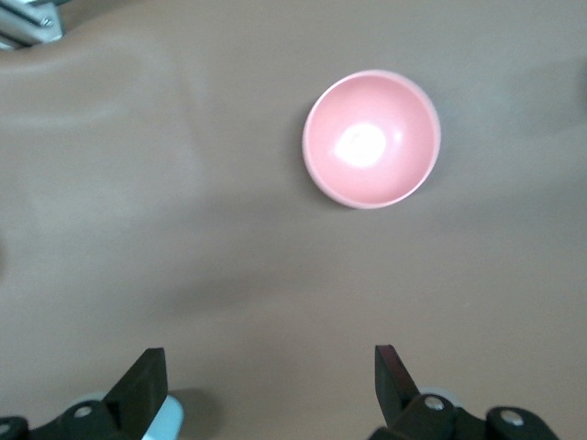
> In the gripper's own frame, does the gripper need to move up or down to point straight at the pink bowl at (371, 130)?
Shift up.
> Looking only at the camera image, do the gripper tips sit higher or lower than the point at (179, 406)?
The gripper tips are higher in the camera image.
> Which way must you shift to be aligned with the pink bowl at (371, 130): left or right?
Should be right.
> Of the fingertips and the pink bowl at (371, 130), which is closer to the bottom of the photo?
The fingertips are nearer the bottom of the photo than the pink bowl at (371, 130).
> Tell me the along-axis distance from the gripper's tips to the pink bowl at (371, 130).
About 9.7 inches, forward only.
